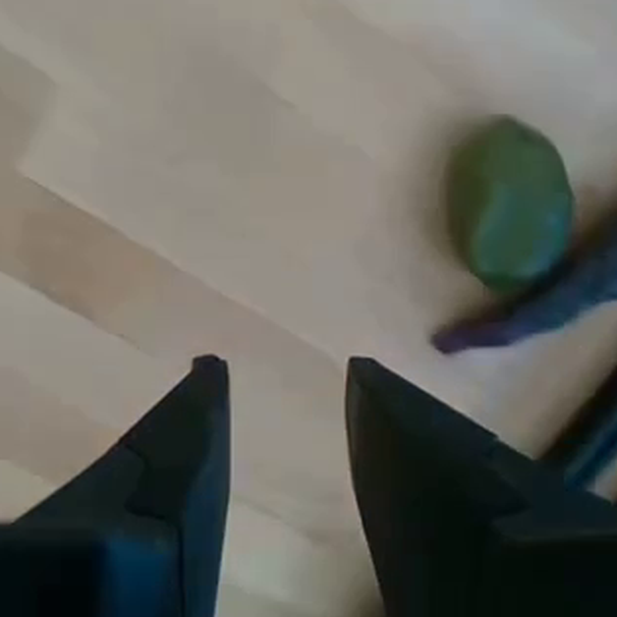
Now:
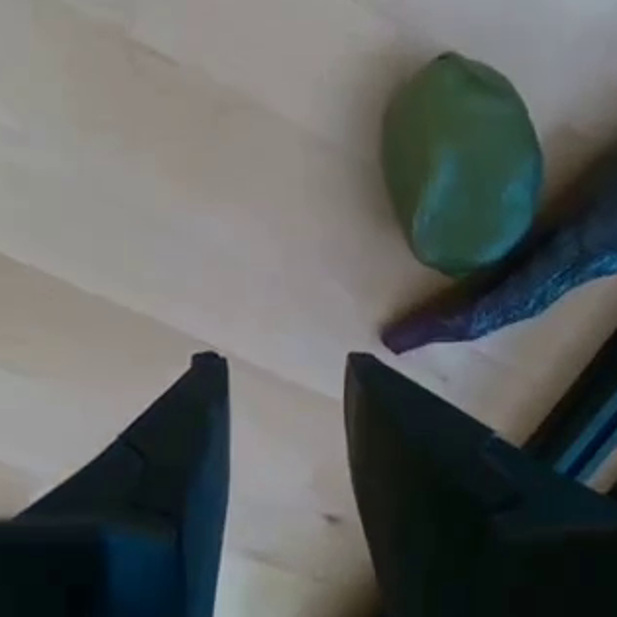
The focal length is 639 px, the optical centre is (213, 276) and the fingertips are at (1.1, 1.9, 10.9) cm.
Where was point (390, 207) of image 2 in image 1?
[448, 231]
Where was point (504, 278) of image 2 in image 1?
[535, 296]
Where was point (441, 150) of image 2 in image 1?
[495, 189]
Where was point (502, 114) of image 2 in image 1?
[544, 165]
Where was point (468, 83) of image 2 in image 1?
[520, 140]
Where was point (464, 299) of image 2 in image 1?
[502, 312]
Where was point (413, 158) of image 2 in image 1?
[472, 194]
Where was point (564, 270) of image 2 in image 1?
[585, 292]
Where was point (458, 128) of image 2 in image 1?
[510, 173]
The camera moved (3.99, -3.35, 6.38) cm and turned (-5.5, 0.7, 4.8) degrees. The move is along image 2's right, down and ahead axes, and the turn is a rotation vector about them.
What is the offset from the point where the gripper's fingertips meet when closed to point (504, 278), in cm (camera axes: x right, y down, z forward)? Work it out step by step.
Match in image 1: (535, 296)
Lens distortion: small
With the camera's turn undone = (535, 296) rotated by (5.5, -0.7, -4.8) degrees = (524, 208)
Shift in y = 208 - 278 = -70 px
Pixels from centre = 208 - 276 = -68 px
Depth = (focal length · move down - pixels from centre · move ahead) / shift = (639 · (-3.35) - (-68) · 6.38) / (-70) = (-2140.65 - (-433.84)) / (-70) = -1706.81 / (-70) = 24.4 cm
Right of the camera = (x - centre x) · depth / focal length = (504 - 213) · 24.4 / 639 = 11.1 cm
Down from the camera = (y - centre y) · depth / focal length = (278 - 276) · 24.4 / 639 = 0.1 cm
Offset = (right, down, depth) - fingertips = (11.1, 0.1, 24.4) - (1.1, 1.9, 10.9) = (10.0, -1.8, 13.5) cm
Would the fingertips close on that exact spot? no
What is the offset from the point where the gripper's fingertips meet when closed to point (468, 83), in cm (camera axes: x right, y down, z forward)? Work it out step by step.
Match in image 1: (520, 140)
Lens distortion: small
With the camera's turn undone = (520, 140) rotated by (5.5, -0.7, -4.8) degrees = (503, 50)
Shift in x = 503 - 468 = 35 px
Pixels from centre = 503 - 213 = 290 px
Depth = (focal length · move right - pixels from centre · move ahead) / shift = (639 · 3.99 - 290 · 6.38) / 35 = (2549.61 - 1850.2) / 35 = 699.41 / 35 = 20.0 cm
Right of the camera = (x - centre x) · depth / focal length = (468 - 213) · 20.0 / 639 = 8.0 cm
Down from the camera = (y - centre y) · depth / focal length = (83 - 276) · 20.0 / 639 = -6.0 cm
Offset = (right, down, depth) - fingertips = (8.0, -6.0, 20.0) - (1.1, 1.9, 10.9) = (6.9, -7.9, 9.1) cm
Would the fingertips close on that exact spot? no
